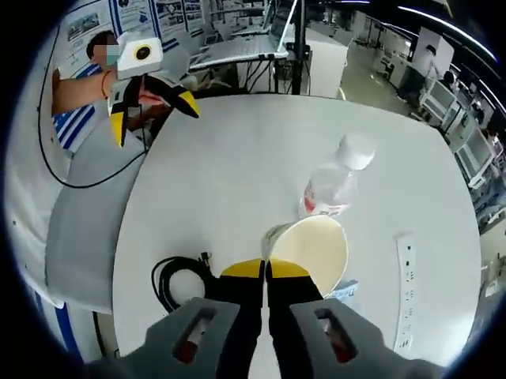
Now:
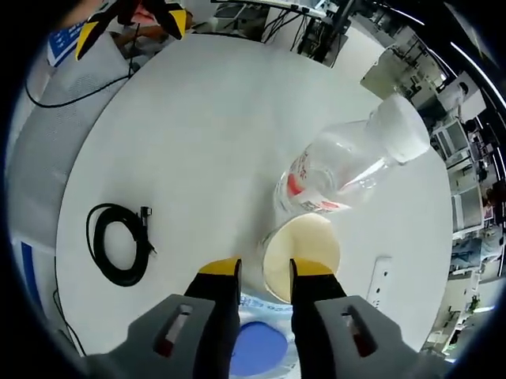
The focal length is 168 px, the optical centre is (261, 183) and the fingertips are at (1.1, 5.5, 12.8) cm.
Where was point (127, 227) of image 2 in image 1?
[193, 271]
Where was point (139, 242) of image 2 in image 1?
[206, 279]
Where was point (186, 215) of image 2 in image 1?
[238, 249]
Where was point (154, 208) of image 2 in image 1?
[212, 251]
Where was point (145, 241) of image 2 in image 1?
[210, 276]
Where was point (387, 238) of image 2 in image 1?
[399, 217]
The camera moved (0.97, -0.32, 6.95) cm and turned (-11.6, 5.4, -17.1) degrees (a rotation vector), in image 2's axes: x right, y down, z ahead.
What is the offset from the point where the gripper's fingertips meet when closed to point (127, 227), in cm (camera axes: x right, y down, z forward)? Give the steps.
Same point in image 1: (193, 271)
Lens distortion: too large to triangulate
Depth by eye ~ 14.6 cm
Right of the camera ~ -16.0 cm
Down from the camera ~ 5.2 cm
Offset = (right, down, depth) - fingertips = (-16.0, 5.2, 14.6) - (1.1, 5.5, 12.8) = (-17.1, -0.3, 1.8) cm
Between the fingers? no
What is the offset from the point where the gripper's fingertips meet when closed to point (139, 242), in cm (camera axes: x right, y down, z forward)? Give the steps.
Same point in image 1: (206, 279)
Lens distortion: too large to triangulate
Depth by eye ~ 14.6 cm
Right of the camera ~ -14.1 cm
Down from the camera ~ 6.8 cm
Offset = (right, down, depth) - fingertips = (-14.1, 6.8, 14.6) - (1.1, 5.5, 12.8) = (-15.2, 1.3, 1.8) cm
Between the fingers? no
